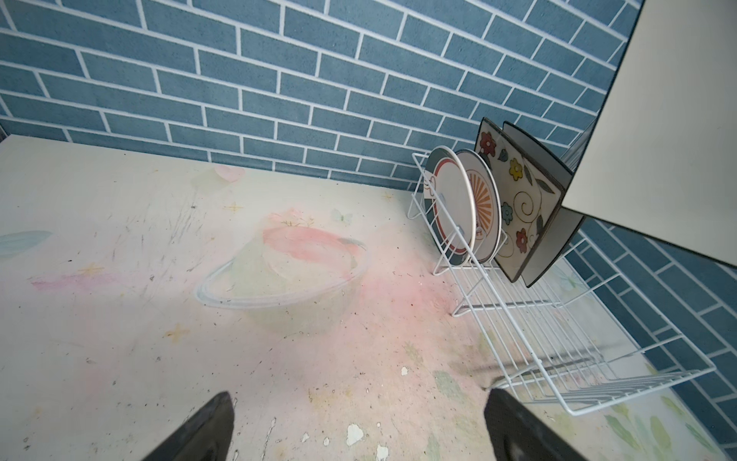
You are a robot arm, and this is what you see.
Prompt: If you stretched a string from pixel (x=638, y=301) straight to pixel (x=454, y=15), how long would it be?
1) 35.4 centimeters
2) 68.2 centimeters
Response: 2

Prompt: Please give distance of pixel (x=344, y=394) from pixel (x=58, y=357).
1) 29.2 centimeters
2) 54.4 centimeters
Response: 1

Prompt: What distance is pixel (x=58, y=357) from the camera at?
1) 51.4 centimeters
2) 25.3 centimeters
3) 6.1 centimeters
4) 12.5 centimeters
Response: 2

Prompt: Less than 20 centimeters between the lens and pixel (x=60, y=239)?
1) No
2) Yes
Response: 1

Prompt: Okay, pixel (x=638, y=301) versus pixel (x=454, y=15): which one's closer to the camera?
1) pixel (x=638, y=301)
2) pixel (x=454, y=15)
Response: 2

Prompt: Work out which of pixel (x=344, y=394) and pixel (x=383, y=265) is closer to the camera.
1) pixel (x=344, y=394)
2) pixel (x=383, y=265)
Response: 1

